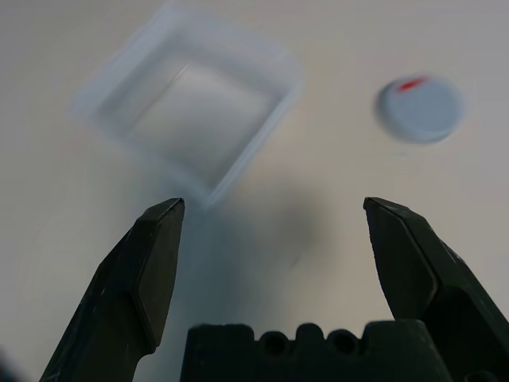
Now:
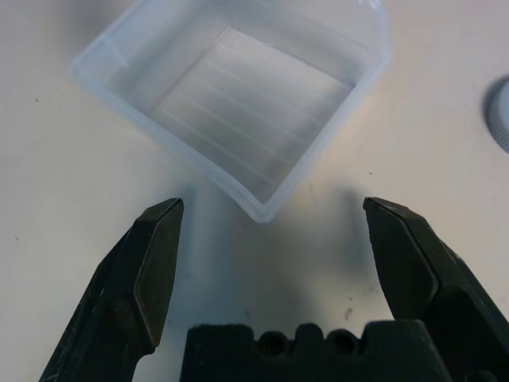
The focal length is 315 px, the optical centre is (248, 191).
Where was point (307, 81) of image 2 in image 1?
[247, 100]
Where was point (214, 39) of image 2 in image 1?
[174, 73]
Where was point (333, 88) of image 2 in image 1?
[267, 104]
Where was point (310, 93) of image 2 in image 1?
[250, 109]
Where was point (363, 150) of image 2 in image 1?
[292, 147]
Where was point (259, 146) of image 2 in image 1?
[216, 151]
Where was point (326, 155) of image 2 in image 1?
[265, 153]
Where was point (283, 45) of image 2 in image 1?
[228, 75]
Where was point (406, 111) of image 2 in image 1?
[319, 117]
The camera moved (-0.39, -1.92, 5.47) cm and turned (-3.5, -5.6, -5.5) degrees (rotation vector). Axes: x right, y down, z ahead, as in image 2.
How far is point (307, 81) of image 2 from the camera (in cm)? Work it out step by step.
Same point in image 1: (247, 100)
Lens distortion: small
With the camera's turn undone = (247, 100) rotated by (3.5, 5.6, 5.5) degrees = (288, 80)
Disparity in x = 288 - 307 = -19 px
Pixels from centre = 288 - 248 = 40 px
Depth = (focal length * move right - pixels from centre * move ahead) / disparity = (315 * (-0.39) - 40 * 5.47) / (-19) = (-122.85 - 218.8) / (-19) = -341.65 / (-19) = 18.0 cm
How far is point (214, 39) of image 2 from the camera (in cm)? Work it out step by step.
Same point in image 1: (174, 73)
Lens distortion: small
With the camera's turn undone = (174, 73) rotated by (3.5, 5.6, 5.5) degrees = (217, 47)
Disparity in y = 47 - 39 = 8 px, too small to triangulate
Depth by eye ~ 19.7 cm
